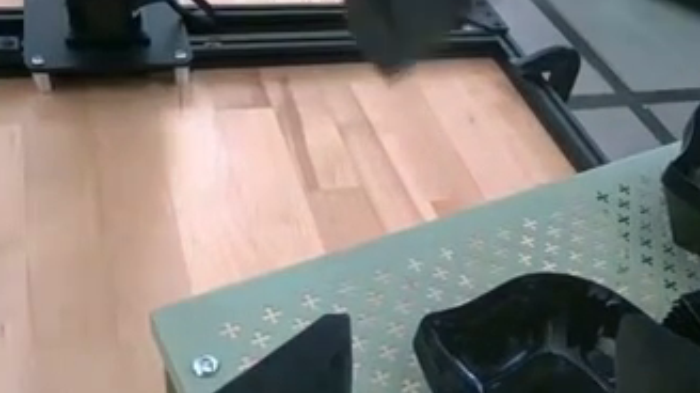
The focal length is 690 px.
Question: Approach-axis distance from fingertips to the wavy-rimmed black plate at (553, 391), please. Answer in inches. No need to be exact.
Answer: 4 inches

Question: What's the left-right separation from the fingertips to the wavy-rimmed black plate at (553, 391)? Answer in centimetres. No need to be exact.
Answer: 4 centimetres right

